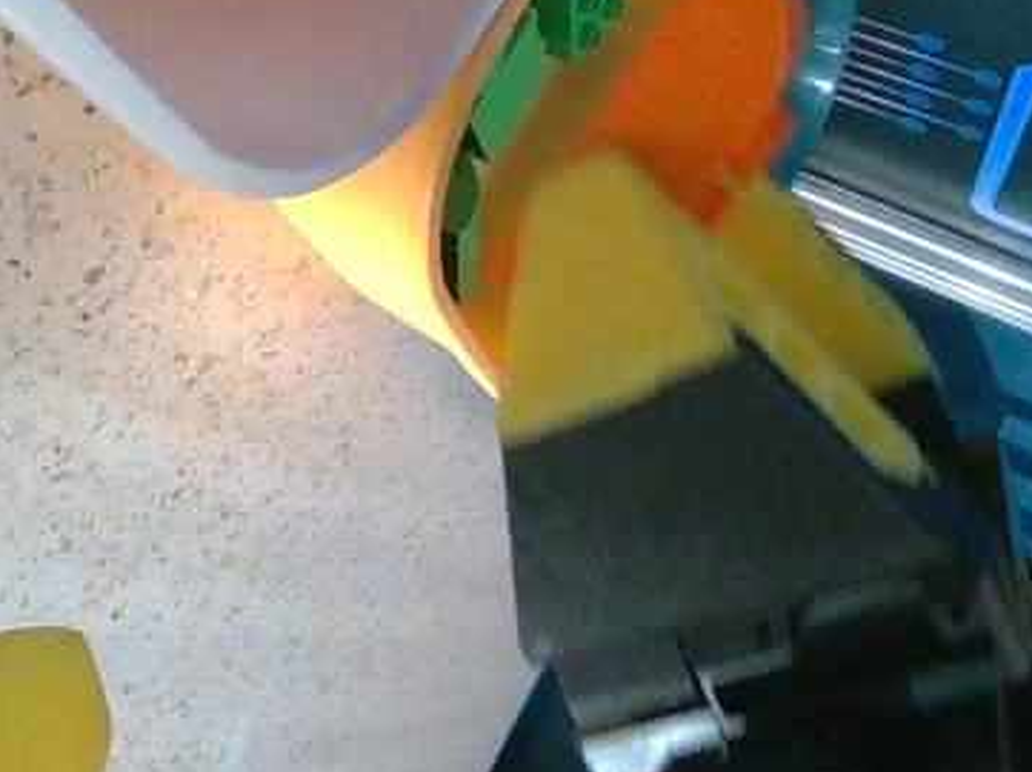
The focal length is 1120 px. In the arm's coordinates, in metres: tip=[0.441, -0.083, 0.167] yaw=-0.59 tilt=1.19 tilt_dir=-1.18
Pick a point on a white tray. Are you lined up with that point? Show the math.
White tray: at (273, 41)
Where the gripper would land if it went straight down: left of the picture
Offset right in the picture ≈ 0.078 m
Offset up in the picture ≈ -0.045 m
Picture right, in the arm's axes = (cos(yaw), sin(yaw)) = (cos(-0.59), sin(-0.59)) = (0.831, -0.556)
Picture up, in the arm's axes = (-sin(yaw), cos(yaw)) = (0.556, 0.831)
Move = offset right × picture right + offset up × picture up = 0.078 × (0.831, -0.556) + (-0.045) × (0.556, 0.831) = (0.040, -0.081) m
New position = tip + move = (0.441, -0.083) + (0.040, -0.081) = (0.481, -0.164) m
Distance to move = √(0.040² + (-0.081)²) = 0.090 m
Lined up (within 0.02 m)? 0.090 ≥ 0.02, so no
